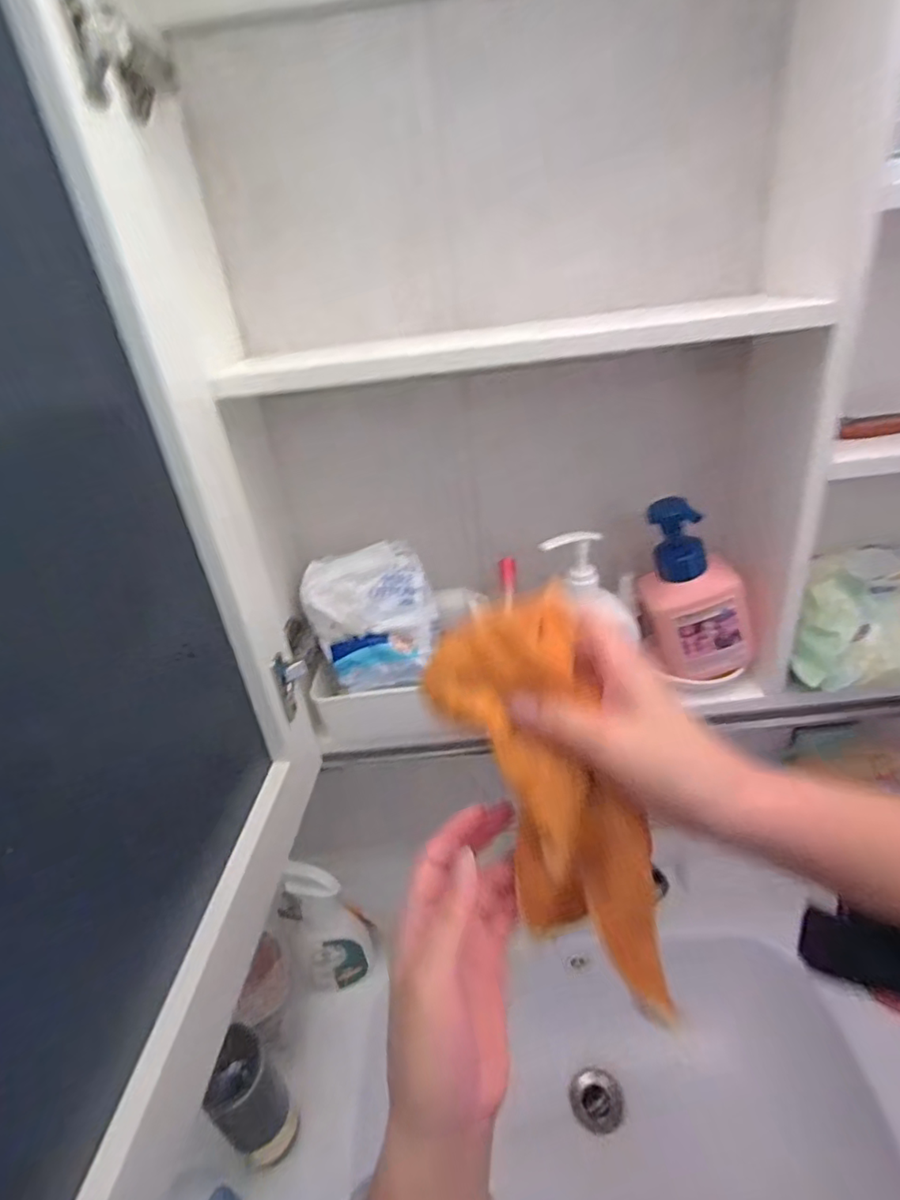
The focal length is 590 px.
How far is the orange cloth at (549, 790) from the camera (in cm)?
31.7
